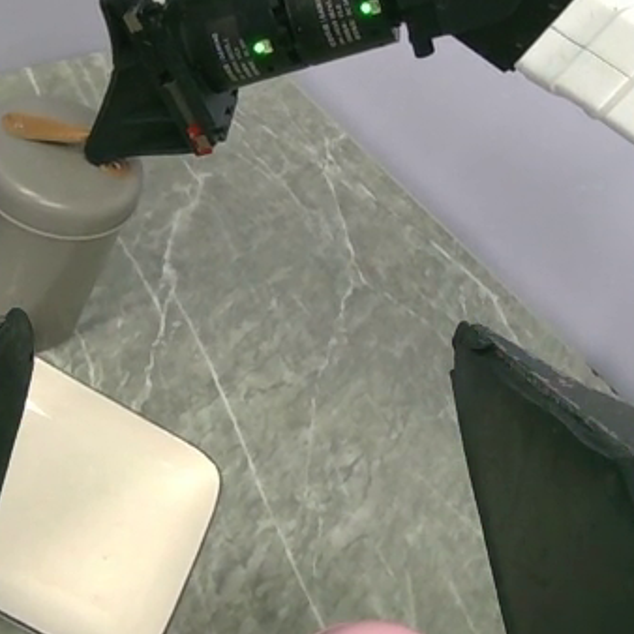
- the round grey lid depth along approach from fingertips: 218 mm
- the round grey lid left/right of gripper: Left
